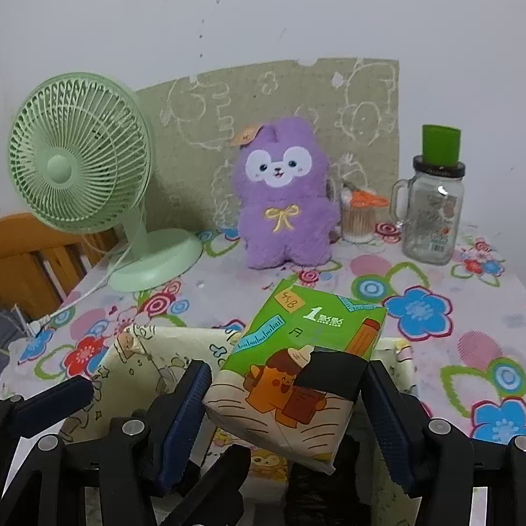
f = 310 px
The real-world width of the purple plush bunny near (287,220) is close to 11.8 cm.
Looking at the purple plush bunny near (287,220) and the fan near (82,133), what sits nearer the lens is the fan.
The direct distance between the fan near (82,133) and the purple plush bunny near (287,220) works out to 27.6 cm.
